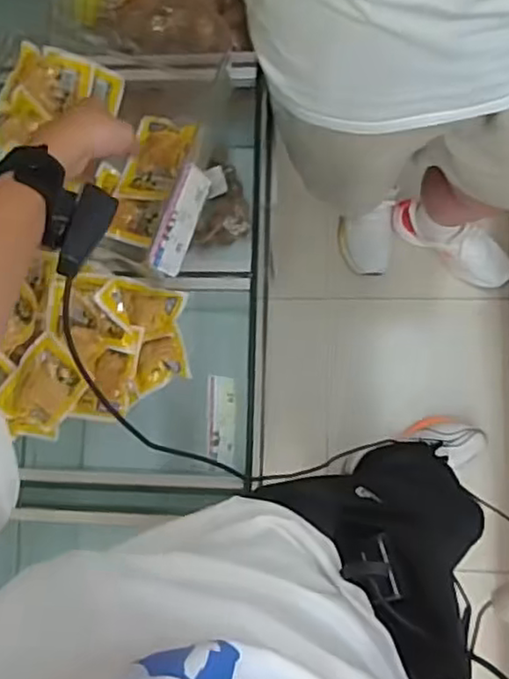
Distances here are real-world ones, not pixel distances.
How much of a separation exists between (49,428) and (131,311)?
15.4cm

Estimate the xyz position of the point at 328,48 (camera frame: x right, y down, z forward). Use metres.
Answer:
(0.073, -0.291, 0.672)

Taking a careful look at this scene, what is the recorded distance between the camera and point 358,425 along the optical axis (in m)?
1.504

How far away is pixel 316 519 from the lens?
0.567 meters

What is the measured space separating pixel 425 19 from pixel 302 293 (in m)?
0.888

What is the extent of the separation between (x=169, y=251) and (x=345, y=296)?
90.1 centimetres

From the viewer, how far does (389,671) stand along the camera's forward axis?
481 mm

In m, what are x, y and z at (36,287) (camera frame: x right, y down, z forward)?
(-0.227, -0.054, 0.674)

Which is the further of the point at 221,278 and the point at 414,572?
the point at 221,278

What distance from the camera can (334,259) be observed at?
1.464m

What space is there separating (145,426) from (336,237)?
738mm

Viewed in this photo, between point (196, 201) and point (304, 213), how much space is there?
2.628ft

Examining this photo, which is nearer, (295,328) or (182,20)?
(182,20)

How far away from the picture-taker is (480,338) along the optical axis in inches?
56.97

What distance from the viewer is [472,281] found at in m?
1.445

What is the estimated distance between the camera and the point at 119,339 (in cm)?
66.6

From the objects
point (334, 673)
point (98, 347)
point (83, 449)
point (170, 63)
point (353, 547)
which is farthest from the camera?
point (83, 449)

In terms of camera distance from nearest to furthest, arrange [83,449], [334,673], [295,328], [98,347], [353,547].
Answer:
[334,673]
[353,547]
[98,347]
[83,449]
[295,328]

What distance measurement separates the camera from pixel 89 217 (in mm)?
502

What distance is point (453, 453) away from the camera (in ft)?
4.549

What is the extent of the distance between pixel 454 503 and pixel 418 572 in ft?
1.247

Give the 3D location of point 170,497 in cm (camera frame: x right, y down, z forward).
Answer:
(-8.9, 16.5, 67.9)

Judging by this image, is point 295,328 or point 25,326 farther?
point 295,328
